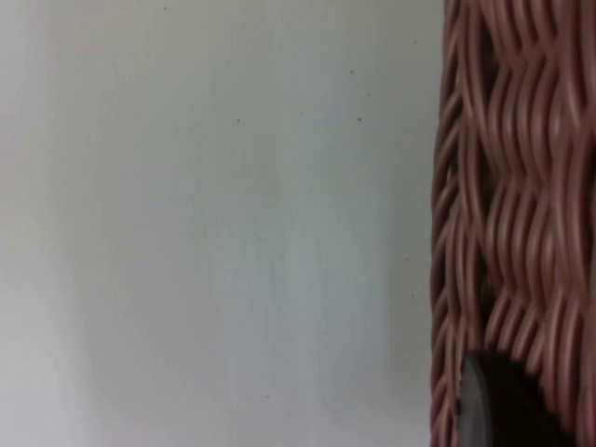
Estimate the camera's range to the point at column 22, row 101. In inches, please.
About 8.0 inches from the camera.
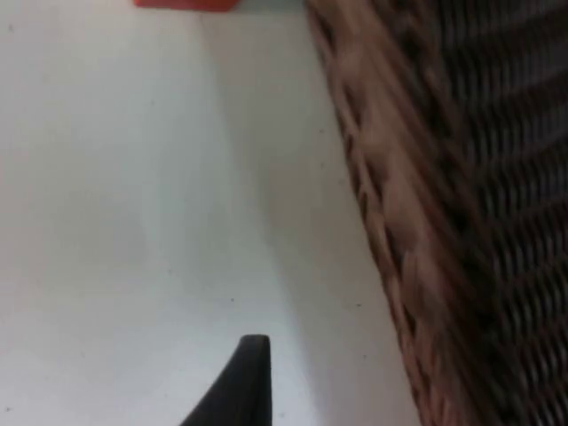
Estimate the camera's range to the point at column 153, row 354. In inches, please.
About 6.4 inches from the camera.
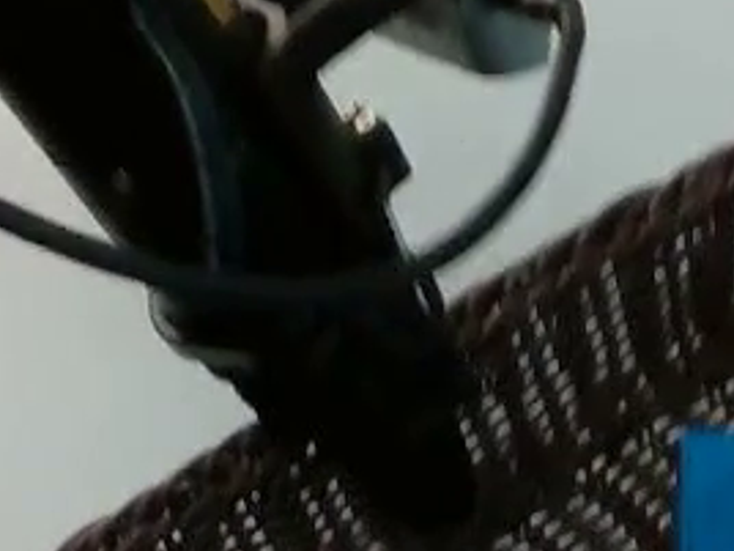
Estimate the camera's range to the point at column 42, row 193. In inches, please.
About 28.2 inches from the camera.
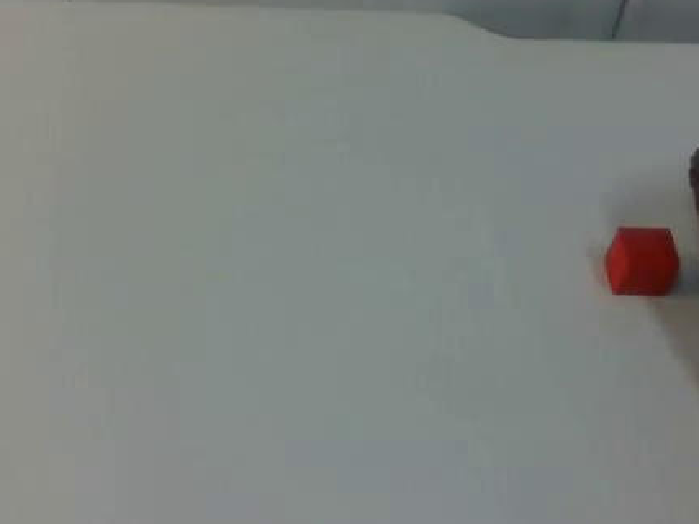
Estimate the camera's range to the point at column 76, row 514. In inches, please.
About 17.4 inches from the camera.
